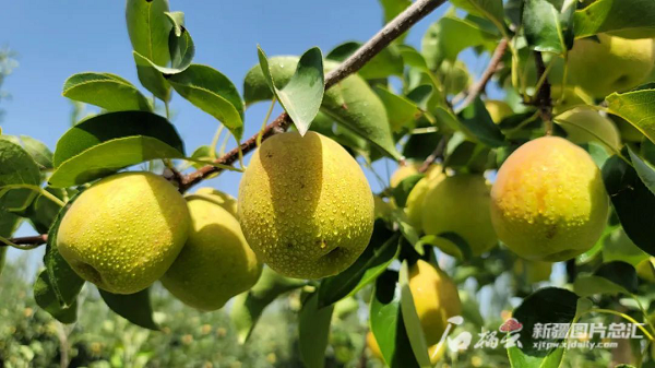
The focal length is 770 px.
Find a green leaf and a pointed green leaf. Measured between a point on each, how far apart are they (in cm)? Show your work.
Green leaf: pixel (335, 102), depth ≈ 48.8 cm
Pointed green leaf: pixel (110, 159), depth ≈ 45.6 cm
Gap in the image plane ≈ 13.8 cm
Depth gap = 48.8 - 45.6 = 3.2 cm
Distance = √(gap in the image plane² + depth gap²) = √(13.8² + 3.2²) = 14.2 cm
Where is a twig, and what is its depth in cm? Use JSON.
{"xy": [544, 94], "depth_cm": 54.0}
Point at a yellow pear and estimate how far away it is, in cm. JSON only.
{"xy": [306, 205], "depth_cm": 38.9}
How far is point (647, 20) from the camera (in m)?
0.477
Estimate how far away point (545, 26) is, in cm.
49.8
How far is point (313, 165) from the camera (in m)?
0.402
